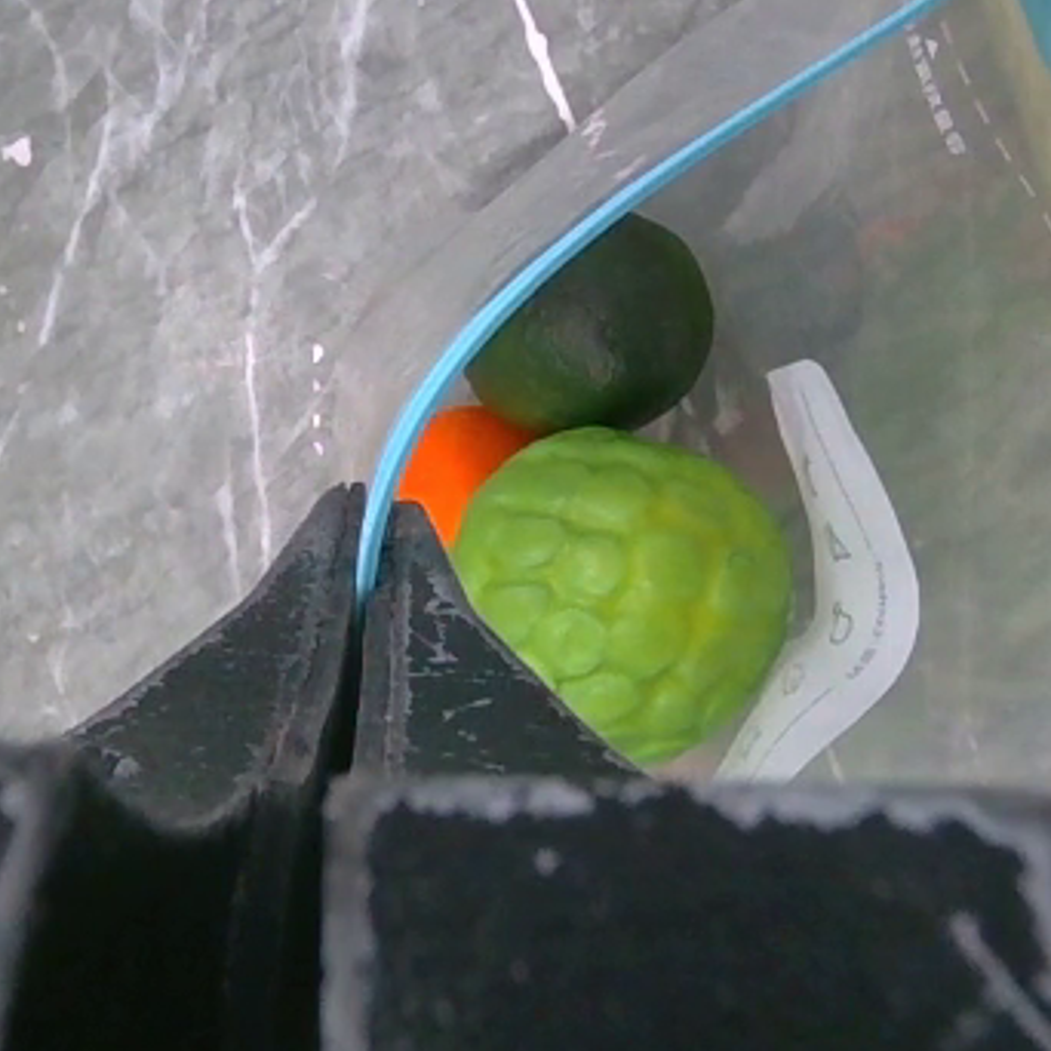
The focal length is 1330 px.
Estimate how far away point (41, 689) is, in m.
0.438
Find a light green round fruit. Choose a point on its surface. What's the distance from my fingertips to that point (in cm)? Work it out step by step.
Where the fingertips would meet: at (378, 521), depth ≈ 14.9 cm
Light green round fruit: at (622, 554), depth ≈ 25.8 cm
Forward = object depth − fingertip depth = 25.8 − 14.9 = 10.9 cm
Right of the fingertips ≈ 4.3 cm
Down from the fingertips ≈ 1.9 cm
Straight-line distance = √(forward² + right² + down²) = √(10.9² + 4.3² + 1.9²) = 11.9 cm
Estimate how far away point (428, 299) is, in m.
0.400
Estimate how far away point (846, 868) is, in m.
0.033
